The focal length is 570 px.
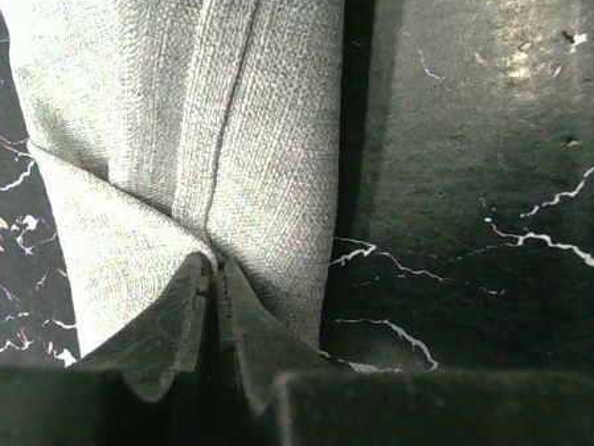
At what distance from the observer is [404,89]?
0.124 metres

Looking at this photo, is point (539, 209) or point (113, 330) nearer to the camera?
point (539, 209)

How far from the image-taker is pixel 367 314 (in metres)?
0.143

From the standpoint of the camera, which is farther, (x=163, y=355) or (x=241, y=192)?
(x=241, y=192)

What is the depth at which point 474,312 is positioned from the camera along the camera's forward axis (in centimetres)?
12.9

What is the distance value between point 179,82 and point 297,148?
0.108ft

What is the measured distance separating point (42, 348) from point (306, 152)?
15.9cm

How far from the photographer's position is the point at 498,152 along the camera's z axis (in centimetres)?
11.8

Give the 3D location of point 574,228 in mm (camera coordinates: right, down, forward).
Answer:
(52, 1, 115)

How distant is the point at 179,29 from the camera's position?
0.421 ft

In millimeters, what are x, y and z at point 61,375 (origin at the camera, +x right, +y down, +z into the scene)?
(-14, 9, 33)

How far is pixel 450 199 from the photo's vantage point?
12.6 cm

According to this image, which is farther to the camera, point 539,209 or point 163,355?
point 539,209

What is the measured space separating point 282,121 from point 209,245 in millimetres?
38

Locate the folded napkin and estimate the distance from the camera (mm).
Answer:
(201, 74), 131 mm

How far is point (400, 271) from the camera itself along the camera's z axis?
0.136 meters

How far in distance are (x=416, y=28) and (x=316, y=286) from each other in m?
0.062

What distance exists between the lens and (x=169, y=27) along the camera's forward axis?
0.129m
